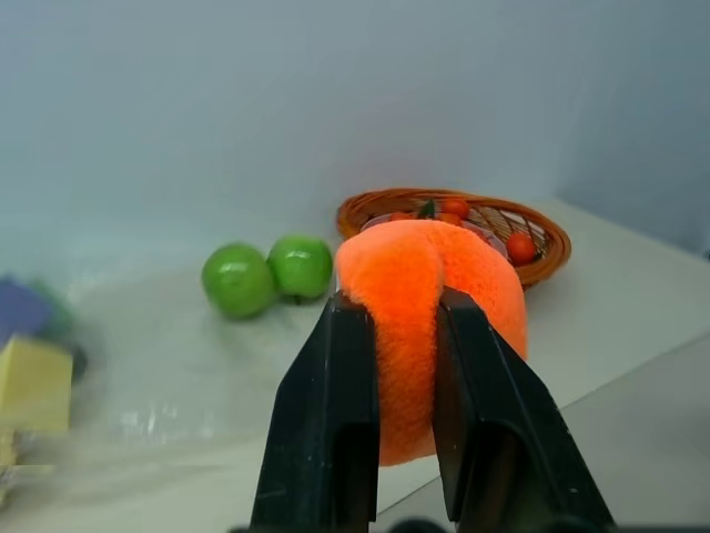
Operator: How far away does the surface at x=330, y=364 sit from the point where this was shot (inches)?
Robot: 2.7 inches.
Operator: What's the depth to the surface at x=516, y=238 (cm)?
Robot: 49.1 centimeters.
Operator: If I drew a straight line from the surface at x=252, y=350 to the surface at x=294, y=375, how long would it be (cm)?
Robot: 33.6 centimeters.
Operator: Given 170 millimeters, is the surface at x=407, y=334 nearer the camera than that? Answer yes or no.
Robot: Yes.
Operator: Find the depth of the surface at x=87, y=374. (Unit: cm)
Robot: 33.4 centimeters.
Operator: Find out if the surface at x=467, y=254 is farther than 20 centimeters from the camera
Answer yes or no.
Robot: No.
